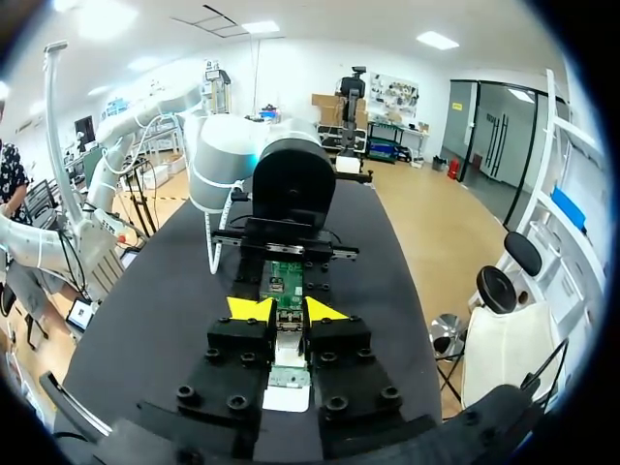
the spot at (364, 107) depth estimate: 291 cm
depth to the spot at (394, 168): 330 cm
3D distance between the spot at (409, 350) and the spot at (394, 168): 364 cm
